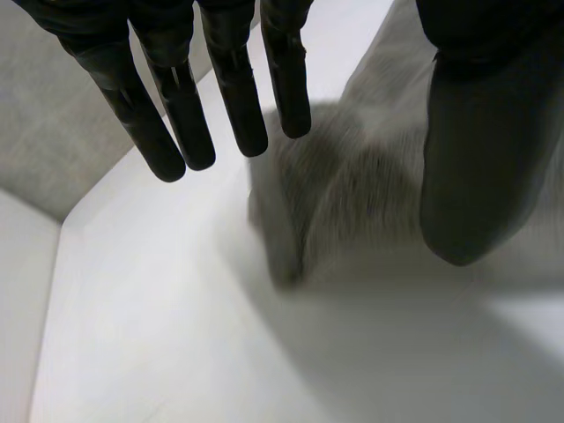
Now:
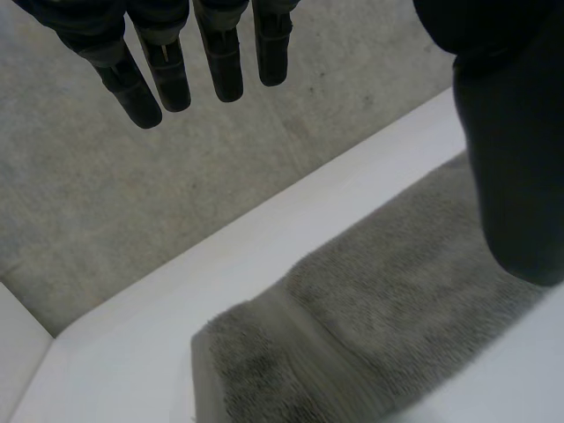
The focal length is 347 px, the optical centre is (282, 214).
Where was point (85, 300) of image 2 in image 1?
[76, 184]
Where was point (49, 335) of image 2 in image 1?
[56, 221]
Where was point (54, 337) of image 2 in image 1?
[61, 222]
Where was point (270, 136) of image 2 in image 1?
out of view
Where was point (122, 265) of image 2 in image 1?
[102, 143]
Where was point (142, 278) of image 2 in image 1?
[126, 153]
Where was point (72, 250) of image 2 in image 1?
[44, 136]
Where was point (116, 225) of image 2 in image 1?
[80, 101]
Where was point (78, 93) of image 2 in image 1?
out of view
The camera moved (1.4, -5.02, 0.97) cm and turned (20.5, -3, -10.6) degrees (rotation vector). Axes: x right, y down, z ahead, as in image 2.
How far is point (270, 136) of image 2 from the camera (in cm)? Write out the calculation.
In image 1: out of view, so can't triangulate
Depth by eye ≈ 70.3 cm
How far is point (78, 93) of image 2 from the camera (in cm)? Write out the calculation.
In image 1: out of view, so can't triangulate
Depth by eye ≈ 57.6 cm
